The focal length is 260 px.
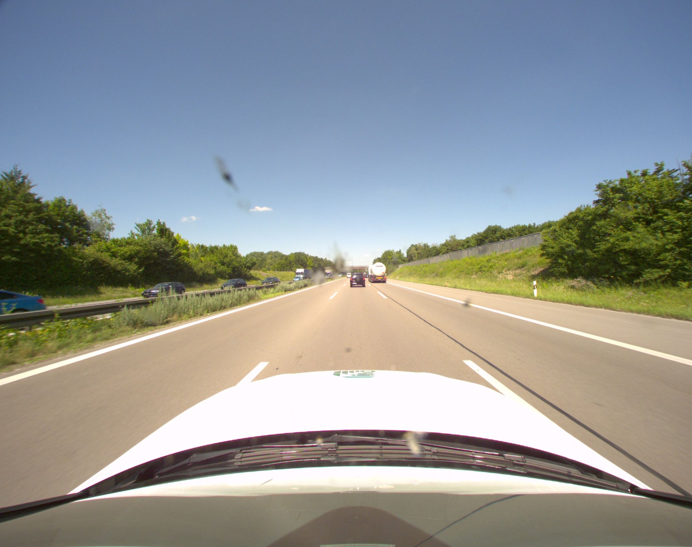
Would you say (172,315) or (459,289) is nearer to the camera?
(172,315)

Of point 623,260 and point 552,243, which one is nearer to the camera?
point 623,260

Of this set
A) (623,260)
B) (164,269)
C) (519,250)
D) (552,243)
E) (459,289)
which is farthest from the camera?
(164,269)

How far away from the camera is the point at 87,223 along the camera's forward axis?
3608 centimetres

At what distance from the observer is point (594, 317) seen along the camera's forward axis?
8569 mm

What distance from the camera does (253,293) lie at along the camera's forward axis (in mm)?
16132

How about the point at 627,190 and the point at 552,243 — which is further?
the point at 552,243

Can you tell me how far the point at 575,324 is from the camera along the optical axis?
24.1 ft

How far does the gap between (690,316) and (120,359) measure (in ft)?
49.5

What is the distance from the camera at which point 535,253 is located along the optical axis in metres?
25.5

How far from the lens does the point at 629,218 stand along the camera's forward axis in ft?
44.2

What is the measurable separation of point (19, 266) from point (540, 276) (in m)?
45.4

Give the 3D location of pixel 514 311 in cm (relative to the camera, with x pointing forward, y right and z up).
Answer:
(1006, 634, -150)

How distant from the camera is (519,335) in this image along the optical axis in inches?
245

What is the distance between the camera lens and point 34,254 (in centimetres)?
2295

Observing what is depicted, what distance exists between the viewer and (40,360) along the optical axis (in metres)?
4.85

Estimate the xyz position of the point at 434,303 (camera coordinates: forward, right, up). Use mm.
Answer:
(13042, 4207, -1559)

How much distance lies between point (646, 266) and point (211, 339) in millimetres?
18962

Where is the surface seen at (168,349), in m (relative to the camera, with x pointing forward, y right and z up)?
(5.37, -3.79, -1.59)

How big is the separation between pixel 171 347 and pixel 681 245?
19392 mm

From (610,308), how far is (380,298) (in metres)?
10.2

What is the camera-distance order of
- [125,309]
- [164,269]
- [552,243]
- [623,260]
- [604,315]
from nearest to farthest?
1. [125,309]
2. [604,315]
3. [623,260]
4. [552,243]
5. [164,269]

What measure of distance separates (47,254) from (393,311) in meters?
32.6
